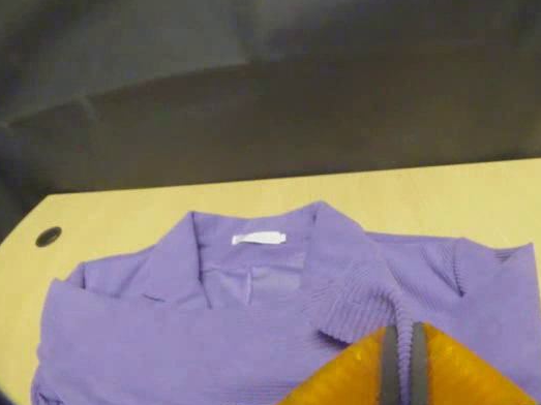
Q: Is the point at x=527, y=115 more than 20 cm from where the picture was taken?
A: Yep
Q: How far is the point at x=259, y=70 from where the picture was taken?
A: About 41.5 cm
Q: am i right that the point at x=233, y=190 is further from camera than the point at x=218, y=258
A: Yep
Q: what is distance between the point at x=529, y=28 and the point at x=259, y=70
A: About 37.8 cm
